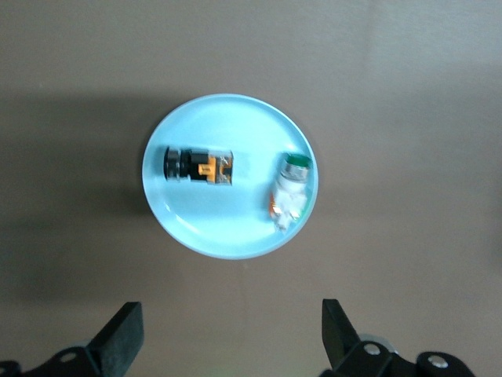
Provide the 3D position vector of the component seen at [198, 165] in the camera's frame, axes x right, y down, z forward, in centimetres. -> -5.4, -2.6, 29.7
